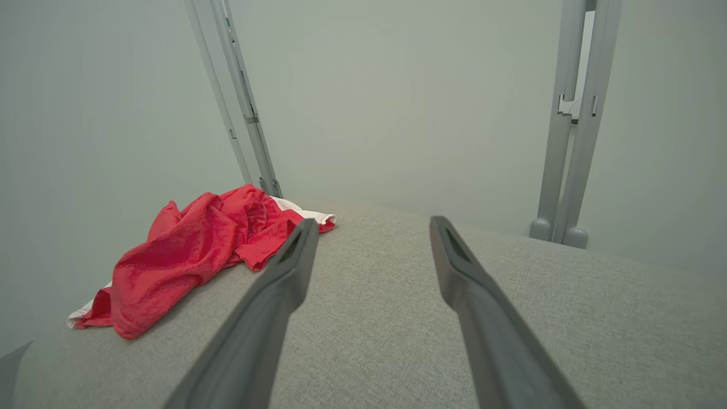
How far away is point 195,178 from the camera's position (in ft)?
3.176

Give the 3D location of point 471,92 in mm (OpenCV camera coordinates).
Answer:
(235, -244, 606)

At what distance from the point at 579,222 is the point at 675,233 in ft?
0.481

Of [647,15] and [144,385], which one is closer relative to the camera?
[144,385]

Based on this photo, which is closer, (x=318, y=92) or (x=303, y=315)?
(x=303, y=315)

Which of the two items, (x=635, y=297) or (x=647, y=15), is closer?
(x=635, y=297)

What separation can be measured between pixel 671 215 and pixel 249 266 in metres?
0.699

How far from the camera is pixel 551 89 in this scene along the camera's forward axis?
51.7 centimetres

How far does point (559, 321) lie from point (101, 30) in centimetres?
111.9

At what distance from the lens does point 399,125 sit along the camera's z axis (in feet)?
2.446

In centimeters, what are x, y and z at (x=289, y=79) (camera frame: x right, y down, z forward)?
(-24.6, -41.5, 92.3)

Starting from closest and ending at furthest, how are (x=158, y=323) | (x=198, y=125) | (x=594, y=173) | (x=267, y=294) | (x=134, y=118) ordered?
(x=267, y=294), (x=158, y=323), (x=594, y=173), (x=134, y=118), (x=198, y=125)

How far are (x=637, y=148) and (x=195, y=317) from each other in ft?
2.343

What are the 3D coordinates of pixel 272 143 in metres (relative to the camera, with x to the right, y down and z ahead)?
(-0.364, -0.244, 1.125)

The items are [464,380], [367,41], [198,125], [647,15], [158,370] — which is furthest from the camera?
[198,125]

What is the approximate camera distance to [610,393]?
0.175 meters

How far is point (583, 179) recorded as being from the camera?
1.760 feet

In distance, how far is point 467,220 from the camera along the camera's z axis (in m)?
0.735

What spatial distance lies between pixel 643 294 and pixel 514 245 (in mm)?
125

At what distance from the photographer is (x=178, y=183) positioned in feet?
3.036

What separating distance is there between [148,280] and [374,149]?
0.636 meters

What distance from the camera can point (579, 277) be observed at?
0.281 meters

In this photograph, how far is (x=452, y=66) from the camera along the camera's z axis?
60.8cm
